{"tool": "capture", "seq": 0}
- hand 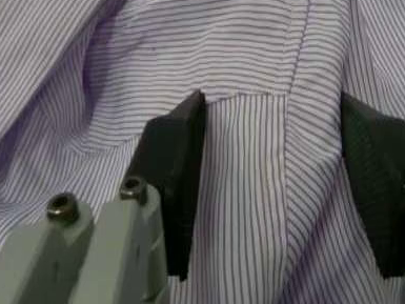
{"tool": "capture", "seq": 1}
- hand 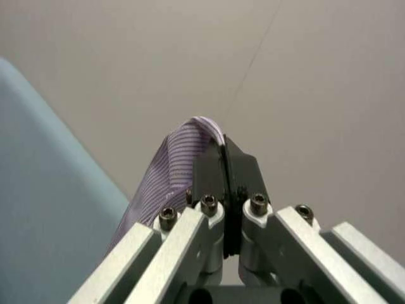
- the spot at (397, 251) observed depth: 43 cm.
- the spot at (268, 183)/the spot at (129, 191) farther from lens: The spot at (129, 191).
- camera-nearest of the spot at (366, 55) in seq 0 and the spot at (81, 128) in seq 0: The spot at (366, 55) in seq 0.
